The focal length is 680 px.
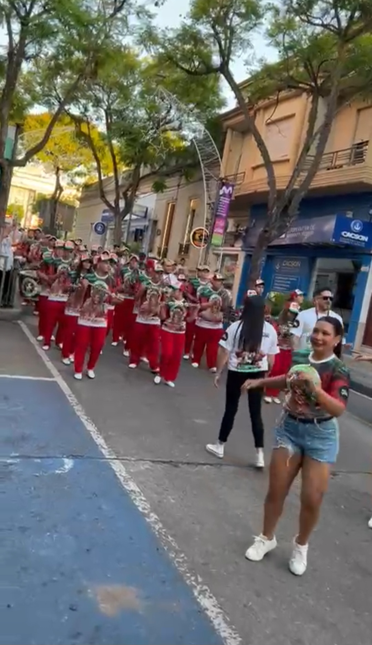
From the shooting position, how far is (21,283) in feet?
51.7

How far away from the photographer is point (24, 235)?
20.5 m

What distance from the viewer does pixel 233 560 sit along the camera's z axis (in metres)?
4.21

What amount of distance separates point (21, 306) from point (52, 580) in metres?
12.2

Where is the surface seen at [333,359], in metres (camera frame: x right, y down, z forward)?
(0.88, 0.22, 4.03)

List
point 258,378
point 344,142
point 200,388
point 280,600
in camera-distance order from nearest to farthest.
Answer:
point 280,600 → point 258,378 → point 200,388 → point 344,142

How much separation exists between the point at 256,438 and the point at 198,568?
7.55ft

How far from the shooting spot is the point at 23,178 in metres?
65.1

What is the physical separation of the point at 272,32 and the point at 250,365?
40.9 feet

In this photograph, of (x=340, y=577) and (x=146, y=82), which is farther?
(x=146, y=82)

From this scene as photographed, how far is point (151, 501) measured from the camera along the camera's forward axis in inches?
196

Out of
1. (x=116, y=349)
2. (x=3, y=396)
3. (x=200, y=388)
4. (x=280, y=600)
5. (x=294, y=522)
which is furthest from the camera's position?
(x=116, y=349)

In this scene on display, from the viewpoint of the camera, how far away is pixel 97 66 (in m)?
15.3

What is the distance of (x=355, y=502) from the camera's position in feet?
19.0

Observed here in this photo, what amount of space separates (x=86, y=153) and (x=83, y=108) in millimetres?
10308

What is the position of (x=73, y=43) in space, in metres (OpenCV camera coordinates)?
(-2.31, -5.69, 13.81)

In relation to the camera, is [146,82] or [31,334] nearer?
[31,334]

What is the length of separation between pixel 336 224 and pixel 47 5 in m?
9.65

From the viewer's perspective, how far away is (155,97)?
22.7 meters

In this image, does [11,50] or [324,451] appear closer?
[324,451]

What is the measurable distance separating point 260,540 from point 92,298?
5279 millimetres

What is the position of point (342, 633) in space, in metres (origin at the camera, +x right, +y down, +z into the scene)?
(0.82, 1.63, 3.55)

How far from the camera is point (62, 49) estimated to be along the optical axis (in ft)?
46.4
